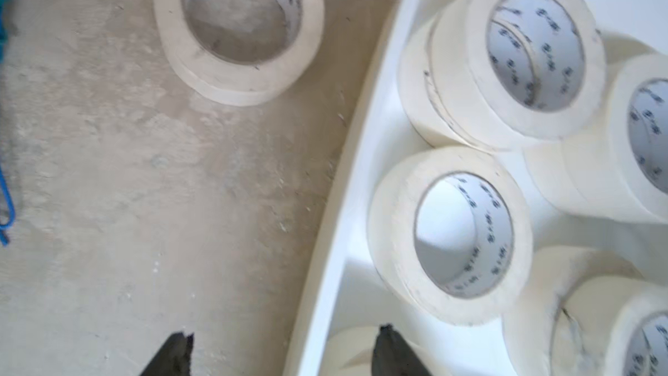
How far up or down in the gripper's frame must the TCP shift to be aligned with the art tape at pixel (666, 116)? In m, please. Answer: down 0.031
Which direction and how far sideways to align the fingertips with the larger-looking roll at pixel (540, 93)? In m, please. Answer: right 0.190
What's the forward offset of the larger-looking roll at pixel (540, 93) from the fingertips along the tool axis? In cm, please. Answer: 20.6
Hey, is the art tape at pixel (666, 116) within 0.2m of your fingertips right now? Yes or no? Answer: no
